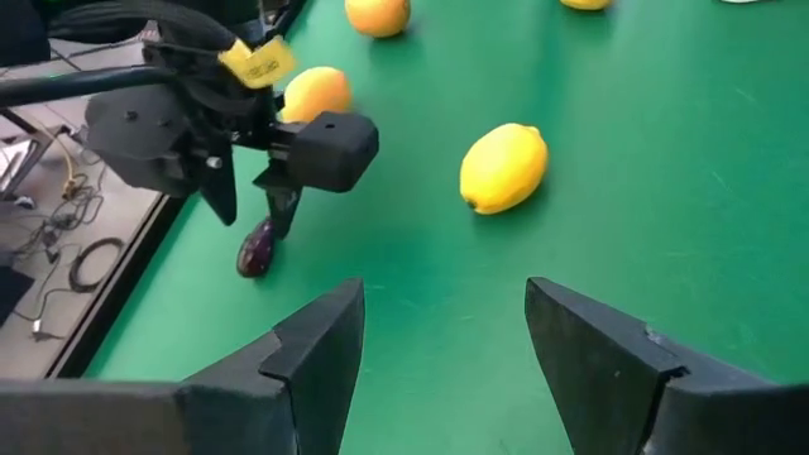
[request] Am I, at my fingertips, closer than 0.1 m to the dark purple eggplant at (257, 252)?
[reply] nope
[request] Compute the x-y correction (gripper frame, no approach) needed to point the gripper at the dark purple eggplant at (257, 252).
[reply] 0.131 m left and 0.071 m down
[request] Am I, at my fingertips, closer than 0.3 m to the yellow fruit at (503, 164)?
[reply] yep
